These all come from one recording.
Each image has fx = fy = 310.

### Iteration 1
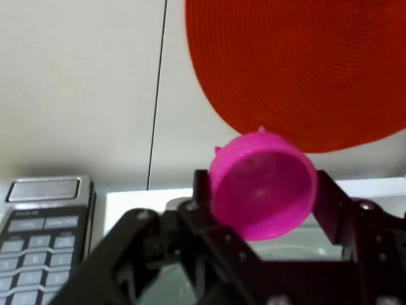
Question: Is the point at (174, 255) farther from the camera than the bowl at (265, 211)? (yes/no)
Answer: No.

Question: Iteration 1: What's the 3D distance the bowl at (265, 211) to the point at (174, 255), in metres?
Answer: 0.075 m.

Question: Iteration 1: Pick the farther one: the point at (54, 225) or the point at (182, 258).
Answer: The point at (54, 225).


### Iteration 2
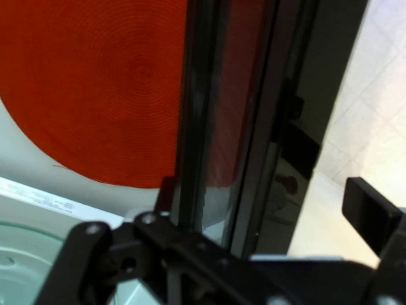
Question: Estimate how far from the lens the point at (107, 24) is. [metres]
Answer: 0.377 m.

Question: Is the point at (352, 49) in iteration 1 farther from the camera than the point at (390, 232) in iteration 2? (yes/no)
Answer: Yes.

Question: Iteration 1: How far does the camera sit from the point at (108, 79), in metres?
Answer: 0.299 m.


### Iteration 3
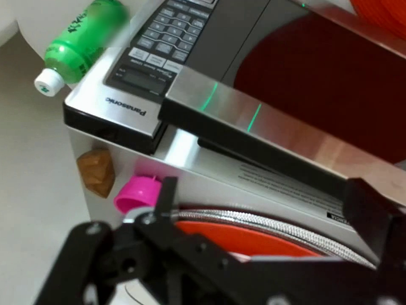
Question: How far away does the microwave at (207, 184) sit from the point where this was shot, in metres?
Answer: 0.304 m.

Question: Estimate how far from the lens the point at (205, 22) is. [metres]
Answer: 0.390 m.

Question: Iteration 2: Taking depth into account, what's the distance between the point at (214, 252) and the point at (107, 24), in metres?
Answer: 0.362 m.


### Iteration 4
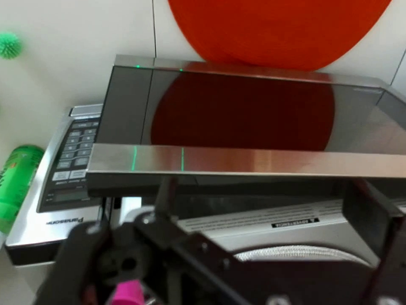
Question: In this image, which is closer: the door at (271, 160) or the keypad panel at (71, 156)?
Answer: The door.


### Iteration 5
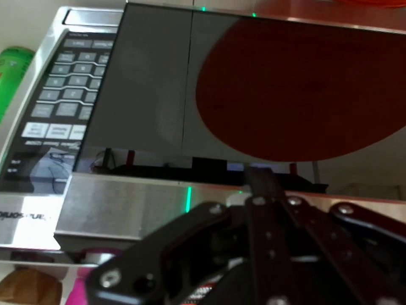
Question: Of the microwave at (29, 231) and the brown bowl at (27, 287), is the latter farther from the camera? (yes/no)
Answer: Yes.

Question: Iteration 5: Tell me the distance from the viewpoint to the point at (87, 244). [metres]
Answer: 0.185 m.

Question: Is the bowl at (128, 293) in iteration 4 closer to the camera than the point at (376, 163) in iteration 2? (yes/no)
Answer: Yes.


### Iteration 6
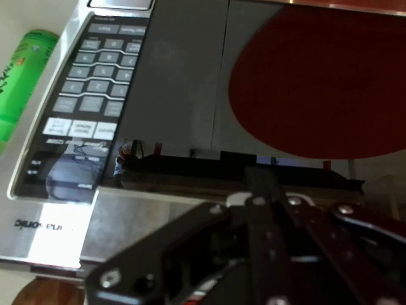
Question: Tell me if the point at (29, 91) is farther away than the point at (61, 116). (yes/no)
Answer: Yes.

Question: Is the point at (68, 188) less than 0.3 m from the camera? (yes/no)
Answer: Yes.

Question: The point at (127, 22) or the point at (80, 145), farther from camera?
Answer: The point at (127, 22).

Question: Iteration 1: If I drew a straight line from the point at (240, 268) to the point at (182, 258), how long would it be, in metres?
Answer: 0.043 m.

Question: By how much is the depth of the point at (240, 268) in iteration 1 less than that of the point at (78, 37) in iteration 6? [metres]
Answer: 0.209 m.

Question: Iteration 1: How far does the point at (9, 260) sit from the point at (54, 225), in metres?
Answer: 0.042 m.

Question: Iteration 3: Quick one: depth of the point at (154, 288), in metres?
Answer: 0.110 m.

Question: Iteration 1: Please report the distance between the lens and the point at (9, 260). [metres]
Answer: 0.258 m.

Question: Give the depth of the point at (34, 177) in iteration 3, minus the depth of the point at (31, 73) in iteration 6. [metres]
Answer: 0.376 m.

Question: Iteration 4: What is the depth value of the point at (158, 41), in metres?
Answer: 0.494 m.

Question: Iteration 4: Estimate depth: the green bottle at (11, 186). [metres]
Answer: 0.491 m.

